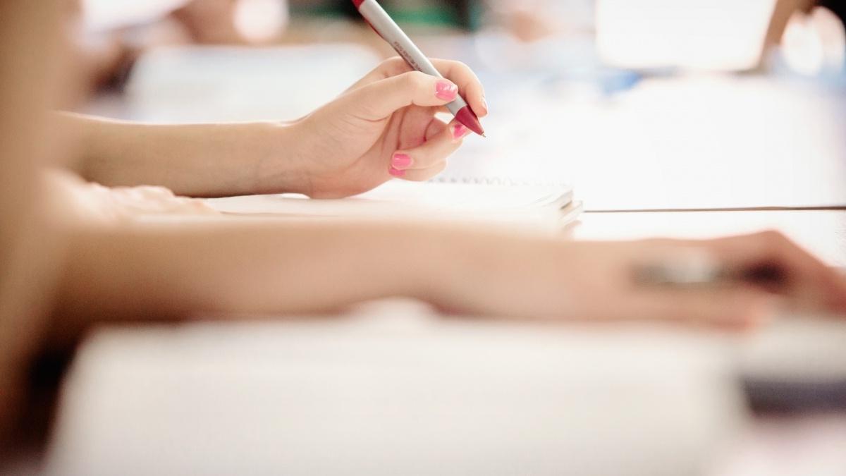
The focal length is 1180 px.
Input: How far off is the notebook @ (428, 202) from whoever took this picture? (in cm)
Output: About 83.9 cm.
